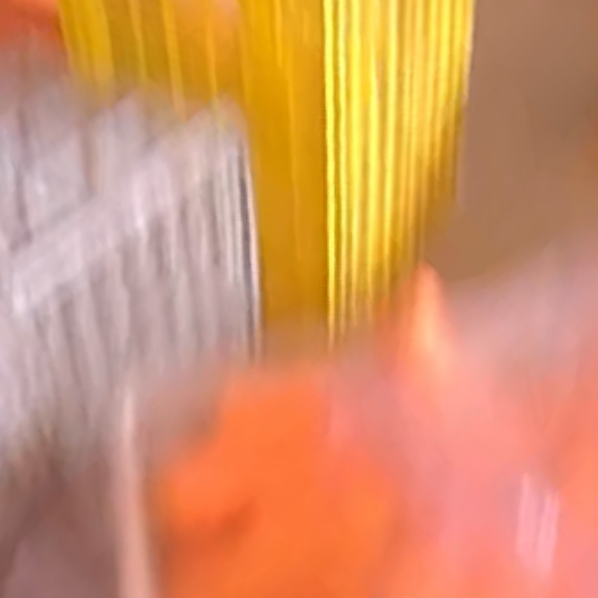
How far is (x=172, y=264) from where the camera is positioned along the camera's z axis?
3.364 feet

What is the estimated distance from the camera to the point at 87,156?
95.0 cm

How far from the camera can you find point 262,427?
34.18 inches

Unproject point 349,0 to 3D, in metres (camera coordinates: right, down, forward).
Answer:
(0.046, -0.272, 1.040)

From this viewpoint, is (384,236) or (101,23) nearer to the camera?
(101,23)

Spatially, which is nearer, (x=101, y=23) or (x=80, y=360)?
(x=80, y=360)

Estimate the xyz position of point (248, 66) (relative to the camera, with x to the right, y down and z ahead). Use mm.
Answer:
(-49, -225, 1098)

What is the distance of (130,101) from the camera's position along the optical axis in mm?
1007

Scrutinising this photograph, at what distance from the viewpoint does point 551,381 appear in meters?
0.79

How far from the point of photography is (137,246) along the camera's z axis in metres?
0.97

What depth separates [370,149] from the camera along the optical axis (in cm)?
120.6

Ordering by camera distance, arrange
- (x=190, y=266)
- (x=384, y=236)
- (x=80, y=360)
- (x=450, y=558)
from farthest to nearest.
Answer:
(x=384, y=236) → (x=190, y=266) → (x=80, y=360) → (x=450, y=558)

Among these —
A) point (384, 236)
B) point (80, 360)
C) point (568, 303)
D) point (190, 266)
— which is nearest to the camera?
point (568, 303)

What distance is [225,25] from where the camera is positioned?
1077 millimetres

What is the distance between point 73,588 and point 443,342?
0.35m

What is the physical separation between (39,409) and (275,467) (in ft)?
0.64

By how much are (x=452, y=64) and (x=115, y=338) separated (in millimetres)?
545

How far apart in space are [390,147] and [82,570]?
58.1 centimetres

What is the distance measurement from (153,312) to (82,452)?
149mm

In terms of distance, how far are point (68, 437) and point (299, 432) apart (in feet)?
0.69

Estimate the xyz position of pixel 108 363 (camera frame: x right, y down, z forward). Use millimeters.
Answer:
(-166, 57, 982)

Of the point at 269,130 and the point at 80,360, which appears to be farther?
the point at 269,130

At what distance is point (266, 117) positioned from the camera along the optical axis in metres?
1.13
